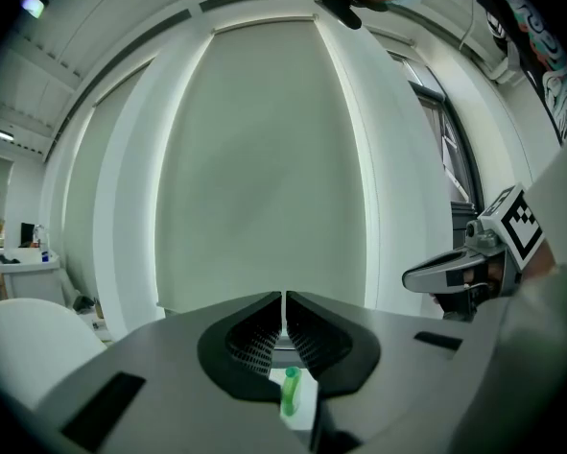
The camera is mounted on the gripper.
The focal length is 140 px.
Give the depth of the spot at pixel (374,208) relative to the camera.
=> Around 44.3 cm
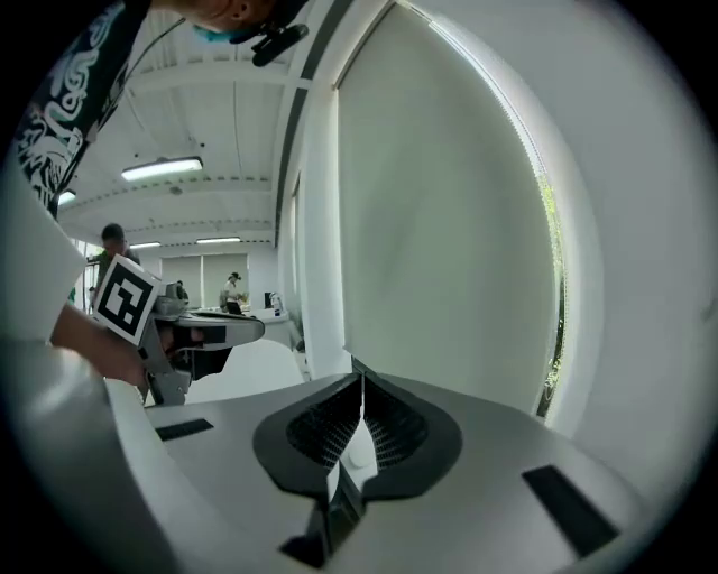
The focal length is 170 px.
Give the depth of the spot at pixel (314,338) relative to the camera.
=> Around 87.9 cm
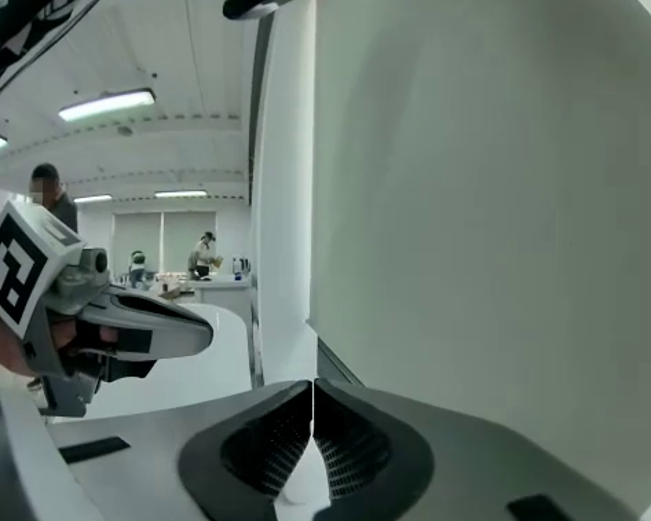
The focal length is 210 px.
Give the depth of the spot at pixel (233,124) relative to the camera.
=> Around 277.3 cm
